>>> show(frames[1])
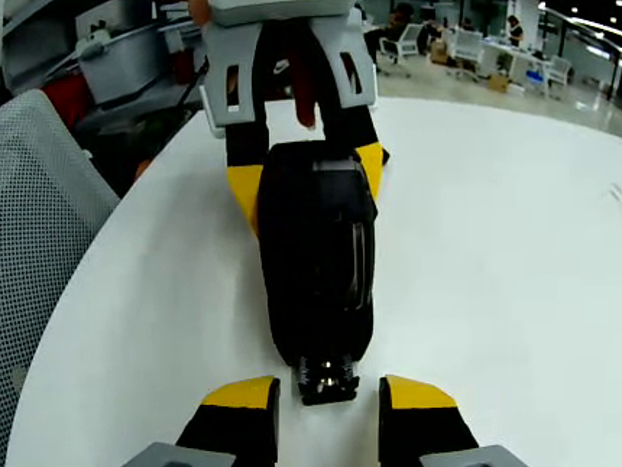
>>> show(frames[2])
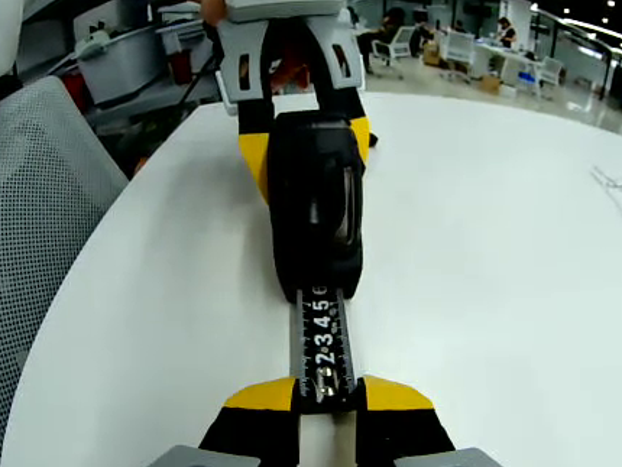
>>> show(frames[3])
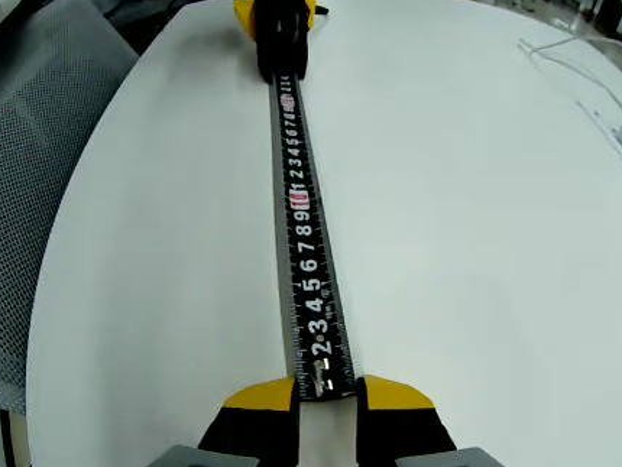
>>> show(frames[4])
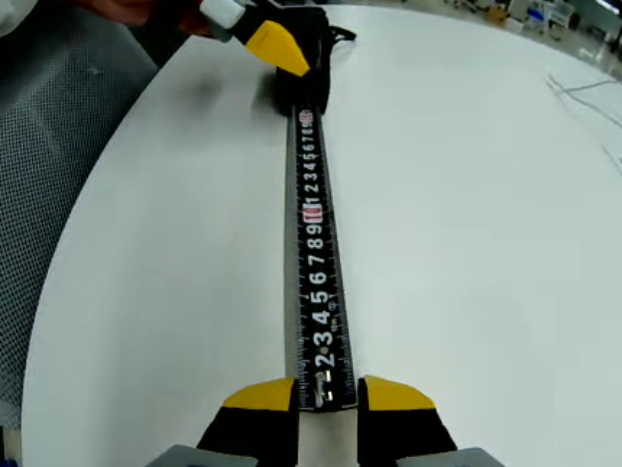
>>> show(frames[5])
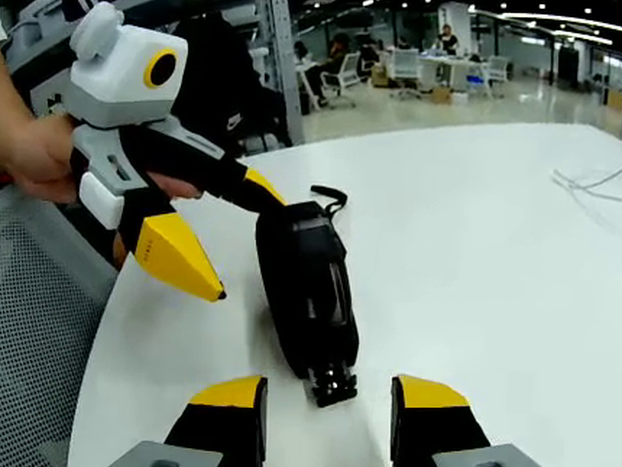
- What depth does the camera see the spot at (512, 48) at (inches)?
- It's about 150.3 inches away.
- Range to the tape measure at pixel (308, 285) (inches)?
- 6.4 inches.
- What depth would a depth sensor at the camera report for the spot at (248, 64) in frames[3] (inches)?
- 11.0 inches, roughly.
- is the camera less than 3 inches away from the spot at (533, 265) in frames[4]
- No.
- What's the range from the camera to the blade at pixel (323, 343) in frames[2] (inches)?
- Depth: 5.2 inches.
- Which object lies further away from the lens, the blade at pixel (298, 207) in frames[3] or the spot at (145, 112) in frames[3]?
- Farther: the spot at (145, 112) in frames[3]
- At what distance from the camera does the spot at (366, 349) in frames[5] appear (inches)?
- Around 7.5 inches.
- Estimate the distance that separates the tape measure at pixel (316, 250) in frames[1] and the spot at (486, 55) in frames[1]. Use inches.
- Around 175.6 inches, point to point.
